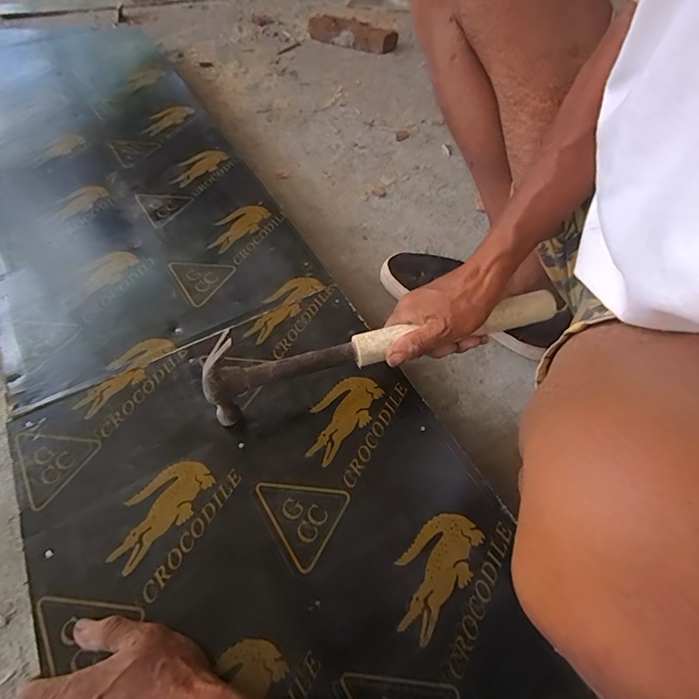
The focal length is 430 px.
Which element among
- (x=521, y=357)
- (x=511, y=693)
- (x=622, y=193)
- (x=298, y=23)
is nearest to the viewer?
(x=622, y=193)

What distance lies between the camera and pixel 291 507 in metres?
0.409

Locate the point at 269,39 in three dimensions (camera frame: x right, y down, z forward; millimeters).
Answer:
(-216, -841, 1160)

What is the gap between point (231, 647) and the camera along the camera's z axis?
0.347 meters

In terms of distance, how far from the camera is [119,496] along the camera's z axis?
41.1 centimetres

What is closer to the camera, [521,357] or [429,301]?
[429,301]

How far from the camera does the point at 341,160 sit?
84.4 centimetres

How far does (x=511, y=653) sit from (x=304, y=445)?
25.1 centimetres

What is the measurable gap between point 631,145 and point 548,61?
21.5 centimetres

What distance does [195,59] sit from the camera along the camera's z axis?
3.544 ft

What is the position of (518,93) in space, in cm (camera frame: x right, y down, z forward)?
(16.2, -24.6, 41.1)

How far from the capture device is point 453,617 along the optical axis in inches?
14.15

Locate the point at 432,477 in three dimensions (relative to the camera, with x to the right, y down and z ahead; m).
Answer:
(0.086, 0.134, 0.445)

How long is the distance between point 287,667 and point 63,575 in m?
0.210

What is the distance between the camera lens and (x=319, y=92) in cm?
99.5

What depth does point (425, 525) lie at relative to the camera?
40.0cm

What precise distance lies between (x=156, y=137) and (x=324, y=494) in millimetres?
709

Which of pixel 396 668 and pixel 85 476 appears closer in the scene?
pixel 396 668

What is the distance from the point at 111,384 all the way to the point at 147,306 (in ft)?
0.376

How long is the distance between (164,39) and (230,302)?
1.019 m

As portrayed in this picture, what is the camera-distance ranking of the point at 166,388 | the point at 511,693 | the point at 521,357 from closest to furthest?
the point at 511,693 → the point at 166,388 → the point at 521,357

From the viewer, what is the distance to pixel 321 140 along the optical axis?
2.892 ft
